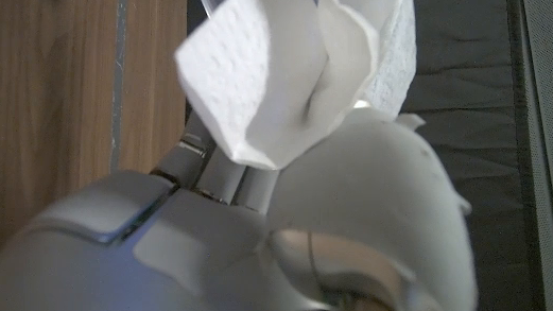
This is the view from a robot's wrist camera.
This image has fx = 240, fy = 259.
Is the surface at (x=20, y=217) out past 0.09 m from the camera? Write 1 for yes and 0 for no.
1

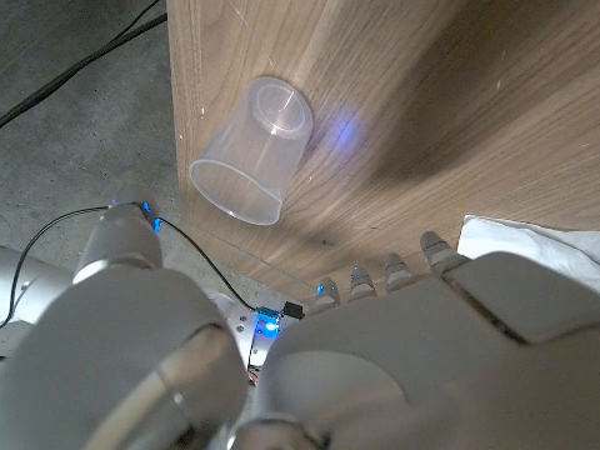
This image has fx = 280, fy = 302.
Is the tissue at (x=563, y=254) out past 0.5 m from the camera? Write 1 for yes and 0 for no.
0

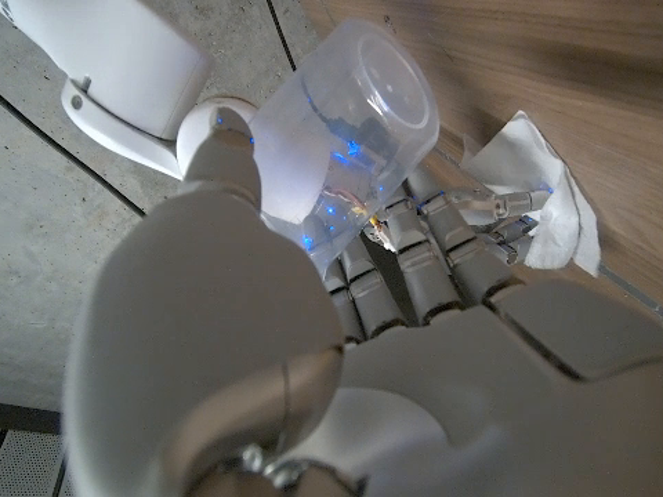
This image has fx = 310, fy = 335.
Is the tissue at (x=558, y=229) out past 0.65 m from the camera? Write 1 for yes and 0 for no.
0

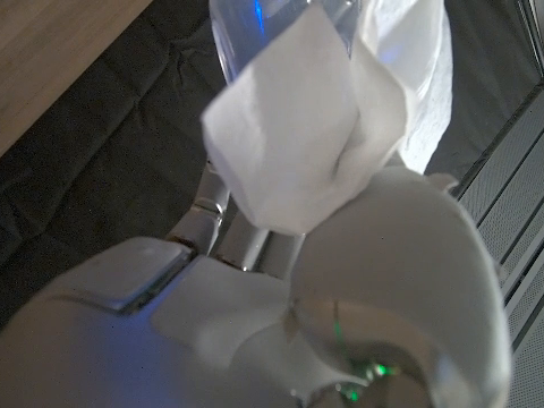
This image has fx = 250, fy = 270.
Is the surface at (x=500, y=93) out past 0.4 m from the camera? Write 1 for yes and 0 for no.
1

